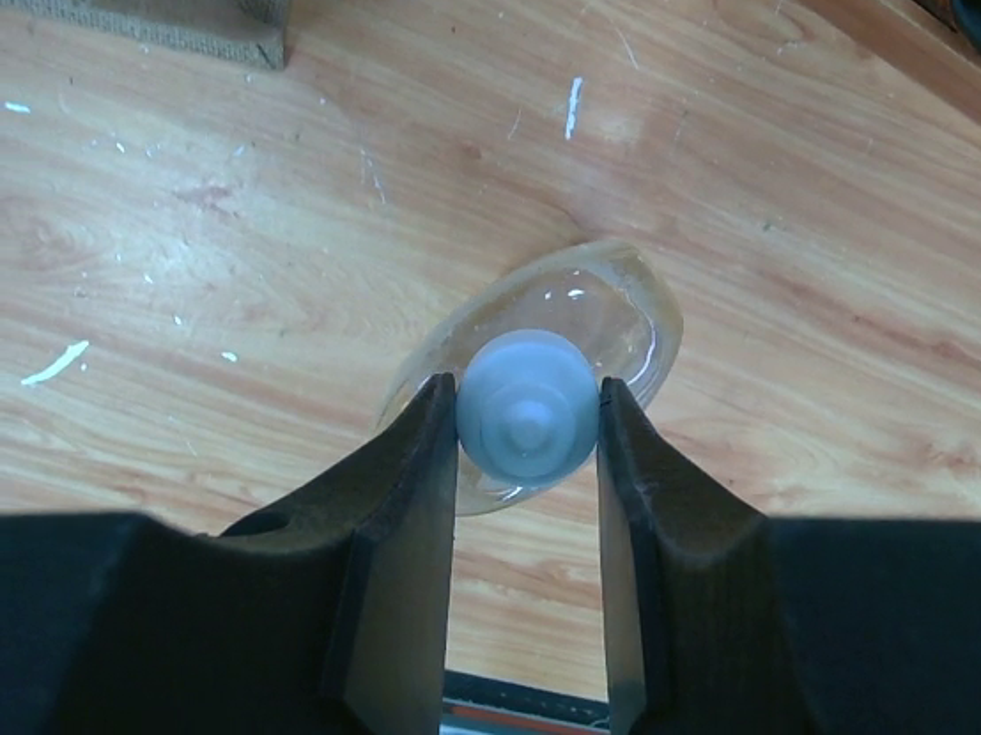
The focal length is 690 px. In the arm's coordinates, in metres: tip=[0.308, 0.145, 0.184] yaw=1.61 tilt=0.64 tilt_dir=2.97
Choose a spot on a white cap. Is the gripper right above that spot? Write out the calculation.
White cap: at (528, 388)
Going straight down, the gripper lands at: (531, 396)
Offset right in the image ≈ -0.002 m
Offset up in the image ≈ 0.007 m
Image right, in the arm's axes = (cos(yaw), sin(yaw)) = (cos(1.61), sin(1.61)) = (-0.039, 0.999)
Image up, in the arm's axes = (-sin(yaw), cos(yaw)) = (-0.999, -0.039)
Move = offset right * image right + offset up * image up = -0.002 * (-0.039, 0.999) + 0.007 * (-0.999, -0.039) = (-0.007, -0.002) m
New position = tip + move = (0.308, 0.145) + (-0.007, -0.002) = (0.301, 0.143) m
Length of the move = sqrt((-0.007)^2 + (-0.002)^2) = 0.007 m
Lined up (within 0.02 m)? 0.007 < 0.02, so yes
